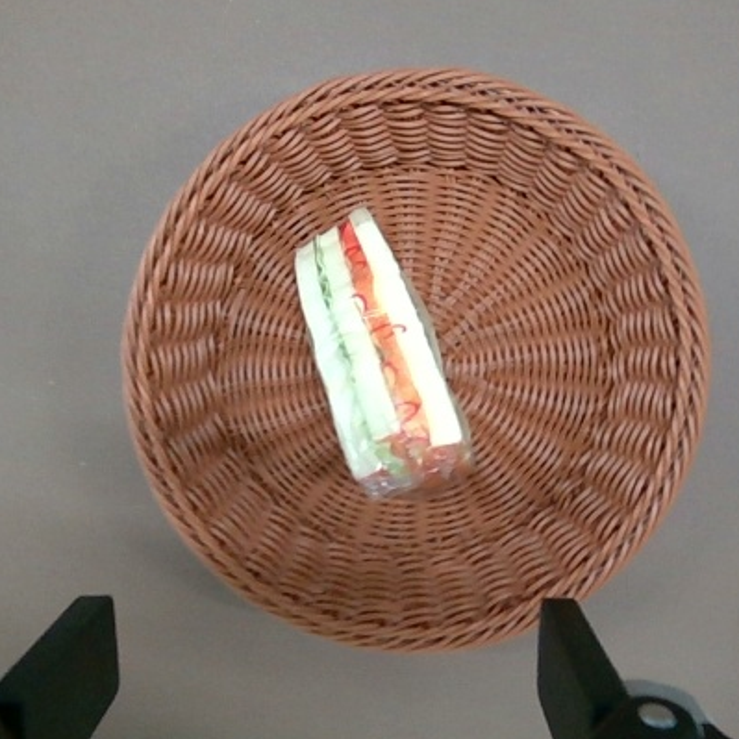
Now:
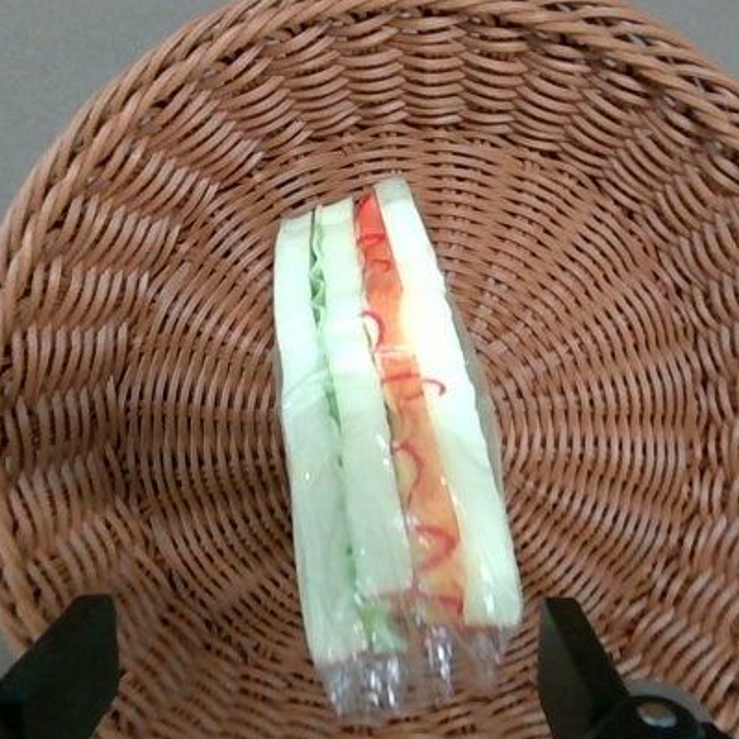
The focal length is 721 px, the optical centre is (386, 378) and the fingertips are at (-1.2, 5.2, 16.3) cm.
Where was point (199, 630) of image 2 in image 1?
[296, 525]
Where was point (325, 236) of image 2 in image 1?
[323, 254]
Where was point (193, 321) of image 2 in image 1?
[253, 325]
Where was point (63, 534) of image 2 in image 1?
[202, 473]
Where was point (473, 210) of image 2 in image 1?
[417, 215]
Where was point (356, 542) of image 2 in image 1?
[367, 418]
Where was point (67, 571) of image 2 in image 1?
[209, 494]
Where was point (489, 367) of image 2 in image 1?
[447, 315]
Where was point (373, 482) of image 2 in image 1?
[372, 386]
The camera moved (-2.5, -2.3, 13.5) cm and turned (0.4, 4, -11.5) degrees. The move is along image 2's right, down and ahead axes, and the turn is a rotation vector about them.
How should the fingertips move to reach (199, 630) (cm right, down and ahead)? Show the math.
Match in image 1: (296, 525)
Lens distortion: small
Corrected for the turn = (296, 525) rotated by (-0.4, -4, 11.5) degrees = (216, 506)
Disparity in y = 506 − 630 = -124 px
Pixels from centre = 506 − 378 = 128 px
Depth = (focal length × move down − pixels from centre × move ahead) ÷ disparity = (721 × (-2.3) − 128 × 13.5) ÷ (-124) = (-1658.3 − 1728) ÷ (-124) = -3386.3 ÷ (-124) = 27.3 cm
Right of the camera = (x − centre x) × depth ÷ focal length = (199 − 386) × 27.3 ÷ 721 = -7.1 cm
Down from the camera = (y − centre y) × depth ÷ focal length = (630 − 378) × 27.3 ÷ 721 = 9.5 cm
Offset = (right, down, depth) − fingertips = (-7.1, 9.5, 27.3) − (-1.2, 5.2, 16.3) = (-5.9, 4.3, 11.0) cm
Between the fingers? no
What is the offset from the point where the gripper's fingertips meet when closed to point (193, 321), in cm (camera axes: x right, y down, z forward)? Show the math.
Match in image 1: (253, 325)
Lens distortion: small
Corrected for the turn = (253, 325) rotated by (-0.4, -4, 11.5) degrees = (214, 298)
Disparity in y = 298 − 321 = -23 px
Pixels from centre = 298 − 378 = -80 px
Depth = (focal length × move down − pixels from centre × move ahead) ÷ disparity = (721 × (-2.3) − (-80) × 13.5) ÷ (-23) = (-1658.3 − (-1080)) ÷ (-23) = -578.3 ÷ (-23) = 25.1 cm
Right of the camera = (x − centre x) × depth ÷ focal length = (193 − 386) × 25.1 ÷ 721 = -6.7 cm
Down from the camera = (y − centre y) × depth ÷ focal length = (321 − 378) × 25.1 ÷ 721 = -2.0 cm
Offset = (right, down, depth) − fingertips = (-6.7, -2.0, 25.1) − (-1.2, 5.2, 16.3) = (-5.5, -7.2, 8.8) cm
Between the fingers? no
